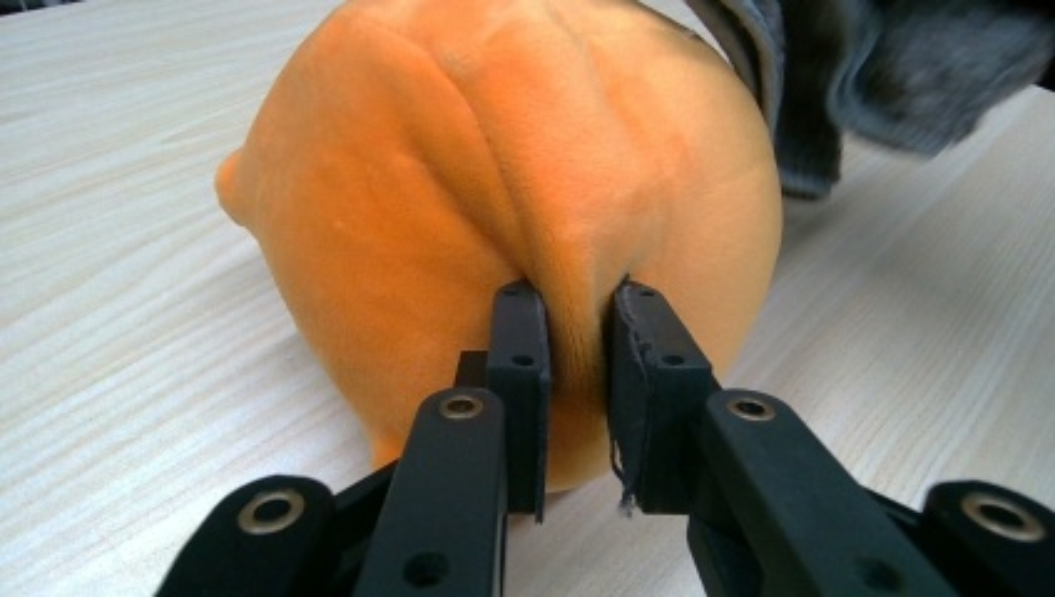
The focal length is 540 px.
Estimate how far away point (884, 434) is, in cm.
16.6
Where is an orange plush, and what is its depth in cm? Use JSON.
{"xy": [496, 143], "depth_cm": 9.0}
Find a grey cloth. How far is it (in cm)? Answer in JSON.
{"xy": [889, 70], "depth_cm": 15.3}
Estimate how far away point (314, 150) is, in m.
0.10
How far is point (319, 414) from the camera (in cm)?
15.8
